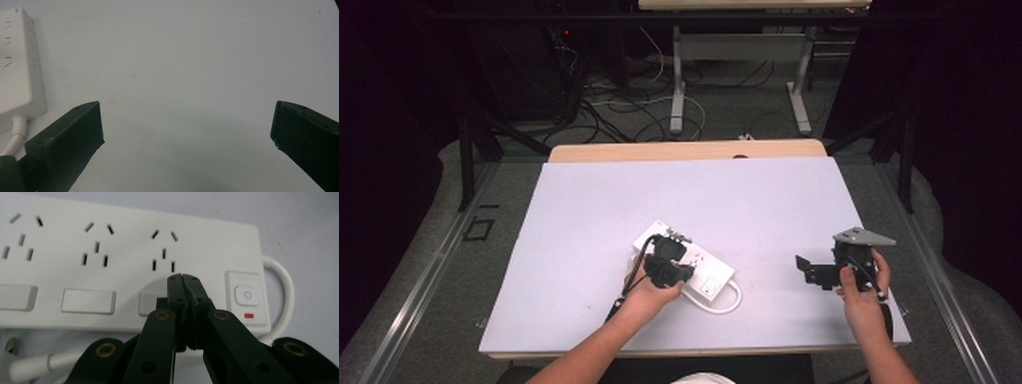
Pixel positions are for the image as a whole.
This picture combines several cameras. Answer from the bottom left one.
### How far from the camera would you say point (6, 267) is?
about 10.0 cm

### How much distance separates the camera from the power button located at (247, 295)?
about 11.9 cm

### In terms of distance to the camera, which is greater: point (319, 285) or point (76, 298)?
point (319, 285)

